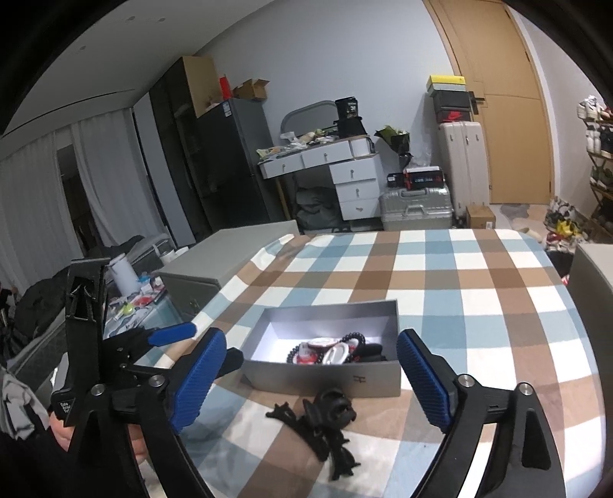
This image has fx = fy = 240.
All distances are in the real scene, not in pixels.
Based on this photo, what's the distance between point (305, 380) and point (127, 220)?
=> Somewhere around 3.44 m.
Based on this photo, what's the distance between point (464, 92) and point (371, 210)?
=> Somewhere around 1.20 m.
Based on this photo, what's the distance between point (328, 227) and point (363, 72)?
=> Somewhere around 1.47 m.
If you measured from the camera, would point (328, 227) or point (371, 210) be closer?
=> That's point (371, 210).
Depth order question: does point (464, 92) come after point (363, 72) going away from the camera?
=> Nope.
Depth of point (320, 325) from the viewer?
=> 0.32 m.
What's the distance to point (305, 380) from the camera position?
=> Maybe 0.23 m.
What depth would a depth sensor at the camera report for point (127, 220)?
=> Approximately 2.46 m.
